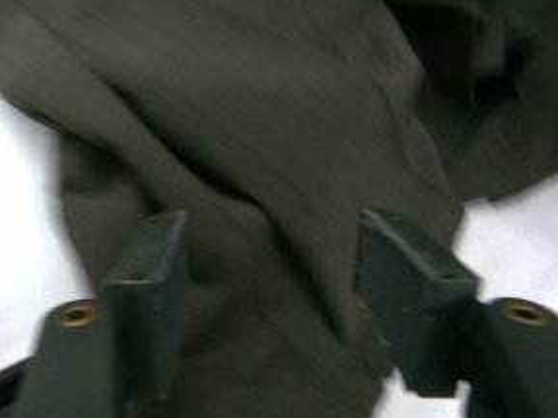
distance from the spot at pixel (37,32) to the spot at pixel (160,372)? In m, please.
0.215m
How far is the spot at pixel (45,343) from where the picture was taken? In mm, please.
60mm
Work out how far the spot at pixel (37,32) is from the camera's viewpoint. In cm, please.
21.4cm
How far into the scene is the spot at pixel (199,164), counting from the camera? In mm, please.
205mm
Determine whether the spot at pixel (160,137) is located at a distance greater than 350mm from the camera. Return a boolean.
false
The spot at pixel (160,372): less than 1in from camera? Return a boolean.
false
